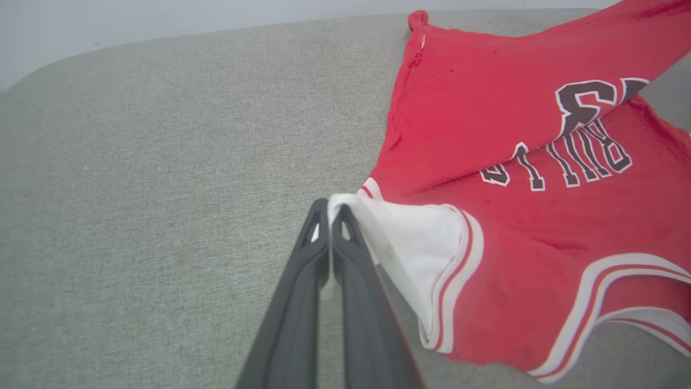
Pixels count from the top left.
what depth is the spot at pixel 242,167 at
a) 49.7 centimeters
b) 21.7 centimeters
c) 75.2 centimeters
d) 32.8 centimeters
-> b
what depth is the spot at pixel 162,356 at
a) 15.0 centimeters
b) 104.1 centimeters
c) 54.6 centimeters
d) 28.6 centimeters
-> a
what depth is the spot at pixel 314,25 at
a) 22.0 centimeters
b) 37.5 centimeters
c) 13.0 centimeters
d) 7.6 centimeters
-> b
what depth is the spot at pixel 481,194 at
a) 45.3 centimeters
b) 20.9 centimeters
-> b
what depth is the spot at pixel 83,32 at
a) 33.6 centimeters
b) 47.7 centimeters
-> b
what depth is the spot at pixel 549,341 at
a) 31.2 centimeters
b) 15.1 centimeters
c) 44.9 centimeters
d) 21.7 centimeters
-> b
